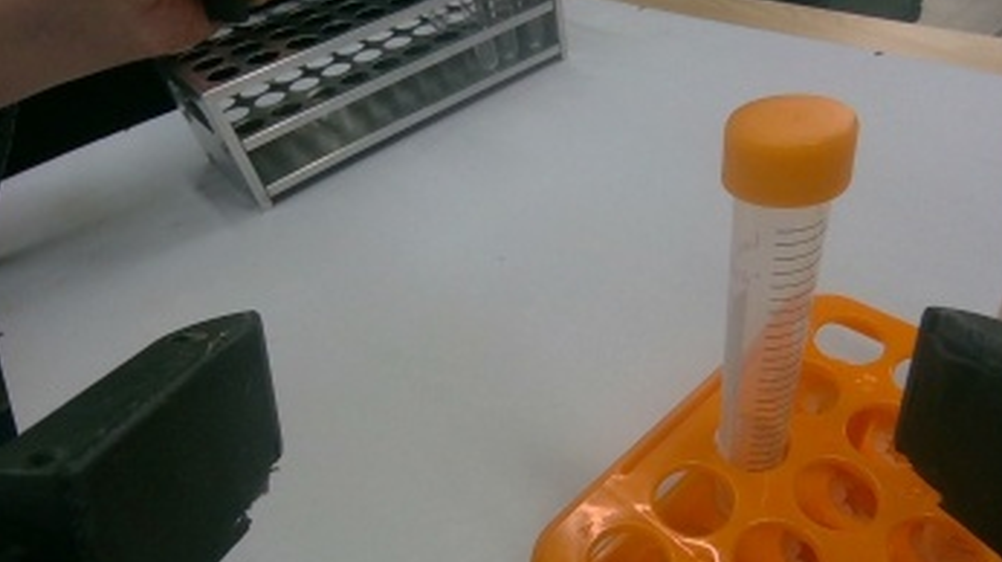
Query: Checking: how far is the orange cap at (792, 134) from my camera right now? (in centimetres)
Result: About 9.9 centimeters.
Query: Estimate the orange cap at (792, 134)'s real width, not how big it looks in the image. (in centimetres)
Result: Approximately 2.0 centimeters.
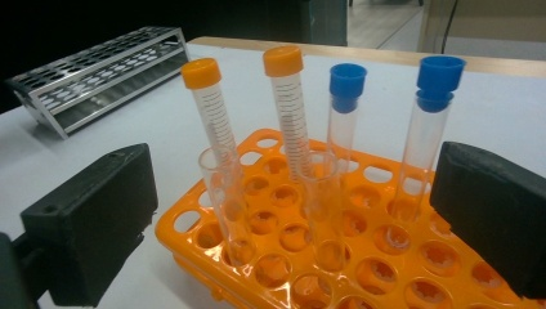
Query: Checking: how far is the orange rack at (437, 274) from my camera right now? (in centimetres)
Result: About 12.6 centimeters.
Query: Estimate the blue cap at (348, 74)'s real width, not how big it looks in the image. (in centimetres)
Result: Approximately 1.5 centimeters.
